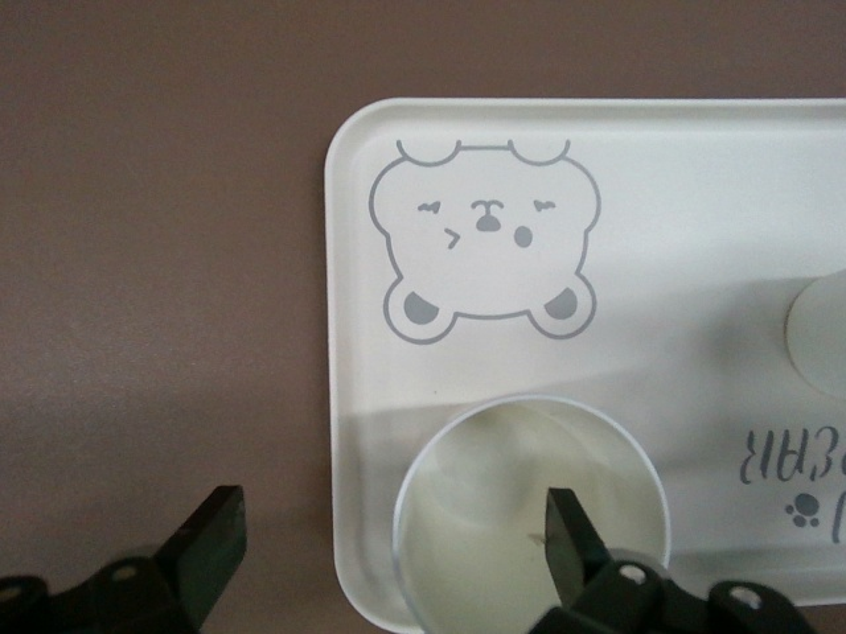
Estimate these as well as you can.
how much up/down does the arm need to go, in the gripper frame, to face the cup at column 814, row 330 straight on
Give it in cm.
up: 5.4
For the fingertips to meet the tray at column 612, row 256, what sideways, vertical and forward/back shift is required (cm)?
right: 9.4, up: 8.6, forward: 7.4
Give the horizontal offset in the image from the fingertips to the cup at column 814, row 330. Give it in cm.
right: 17.5
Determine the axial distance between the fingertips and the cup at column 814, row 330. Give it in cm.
5.7
